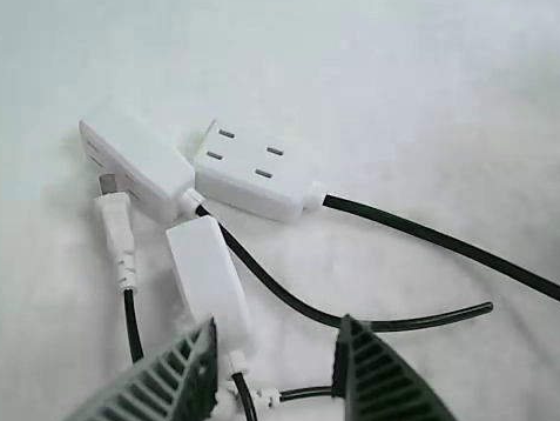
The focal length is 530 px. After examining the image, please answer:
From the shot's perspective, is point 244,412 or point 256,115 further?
point 256,115

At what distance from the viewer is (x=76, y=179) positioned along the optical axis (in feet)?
0.68

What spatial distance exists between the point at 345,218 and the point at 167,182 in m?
0.07

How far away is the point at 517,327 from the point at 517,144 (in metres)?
0.07

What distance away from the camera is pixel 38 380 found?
0.562 ft

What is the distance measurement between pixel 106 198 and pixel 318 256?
7.9 centimetres

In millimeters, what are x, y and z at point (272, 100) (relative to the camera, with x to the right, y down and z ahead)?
(-3, -46, 227)

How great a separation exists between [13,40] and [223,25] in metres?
0.10

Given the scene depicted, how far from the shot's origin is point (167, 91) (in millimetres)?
227

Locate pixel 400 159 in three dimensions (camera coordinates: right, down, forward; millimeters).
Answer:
(47, -20, 216)

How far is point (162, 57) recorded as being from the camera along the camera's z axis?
9.27 inches

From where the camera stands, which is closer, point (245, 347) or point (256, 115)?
point (245, 347)

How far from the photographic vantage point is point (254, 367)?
0.17 m

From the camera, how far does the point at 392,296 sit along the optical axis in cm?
18.9

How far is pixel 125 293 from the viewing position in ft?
0.57

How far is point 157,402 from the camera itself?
9.9 cm

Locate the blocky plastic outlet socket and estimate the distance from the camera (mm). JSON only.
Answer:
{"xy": [255, 169], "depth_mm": 192}

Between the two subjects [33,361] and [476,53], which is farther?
[476,53]

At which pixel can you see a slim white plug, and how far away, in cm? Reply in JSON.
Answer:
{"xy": [116, 228], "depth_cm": 17.9}
